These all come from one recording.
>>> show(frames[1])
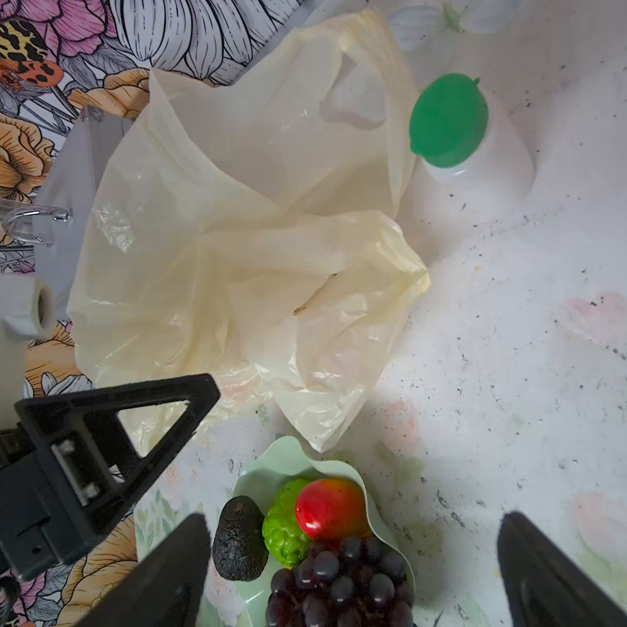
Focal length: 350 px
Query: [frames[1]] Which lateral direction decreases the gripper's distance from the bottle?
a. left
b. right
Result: b
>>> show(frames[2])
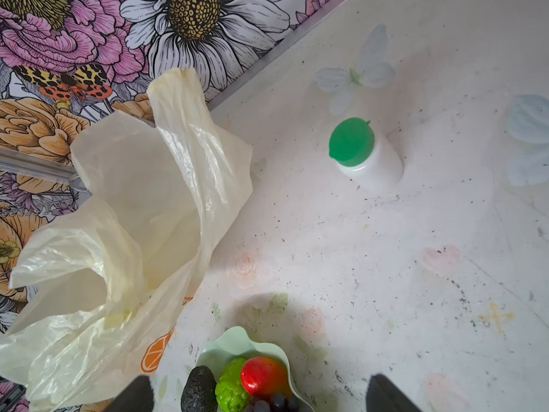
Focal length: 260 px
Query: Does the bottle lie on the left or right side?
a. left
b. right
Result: b
